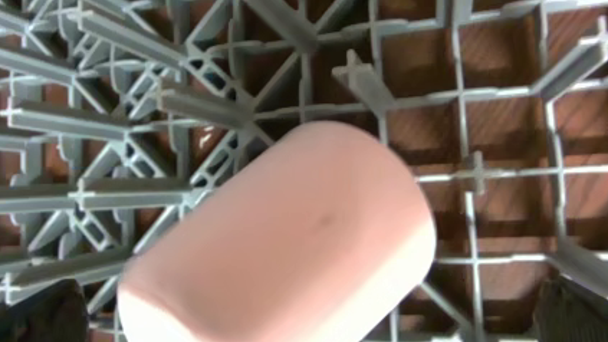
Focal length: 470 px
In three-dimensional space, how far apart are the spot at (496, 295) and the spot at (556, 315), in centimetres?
My estimate is 14.5 cm.
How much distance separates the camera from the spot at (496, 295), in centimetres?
Somewhere near 22.6 cm.
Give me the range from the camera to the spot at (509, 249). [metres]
Estimated at 0.225 m.
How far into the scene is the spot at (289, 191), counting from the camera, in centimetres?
14.4 cm or so.
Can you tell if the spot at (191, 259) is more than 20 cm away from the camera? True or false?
false
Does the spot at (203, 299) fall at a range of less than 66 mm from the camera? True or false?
false
